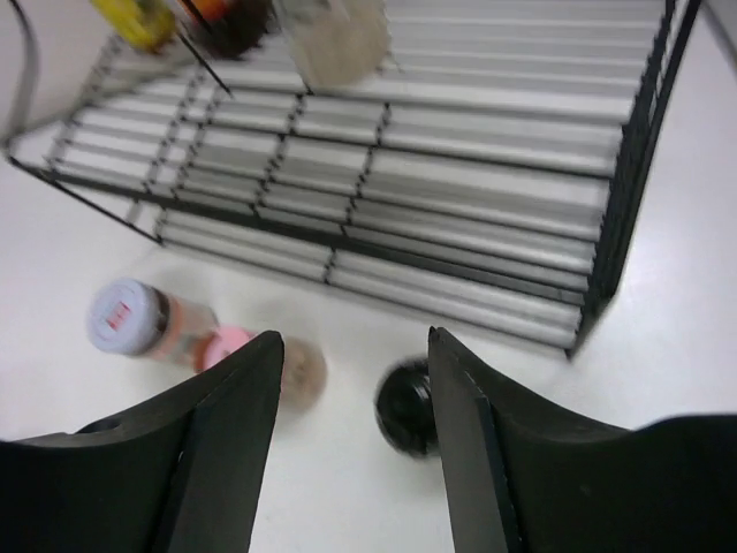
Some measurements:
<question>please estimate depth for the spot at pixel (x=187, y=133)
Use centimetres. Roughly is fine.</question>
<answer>It's roughly 51 centimetres from the lens.</answer>
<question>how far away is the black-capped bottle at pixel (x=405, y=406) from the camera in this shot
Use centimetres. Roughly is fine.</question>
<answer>The depth is 24 centimetres.</answer>
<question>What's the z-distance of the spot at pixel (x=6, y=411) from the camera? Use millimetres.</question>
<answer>I'd say 473 millimetres.</answer>
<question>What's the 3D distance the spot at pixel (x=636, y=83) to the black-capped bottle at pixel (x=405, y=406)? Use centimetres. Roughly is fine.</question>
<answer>Straight line: 34 centimetres.</answer>
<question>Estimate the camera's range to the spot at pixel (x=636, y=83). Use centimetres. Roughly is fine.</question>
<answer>Roughly 38 centimetres from the viewpoint.</answer>
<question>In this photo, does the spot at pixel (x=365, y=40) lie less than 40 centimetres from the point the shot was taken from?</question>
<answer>yep</answer>
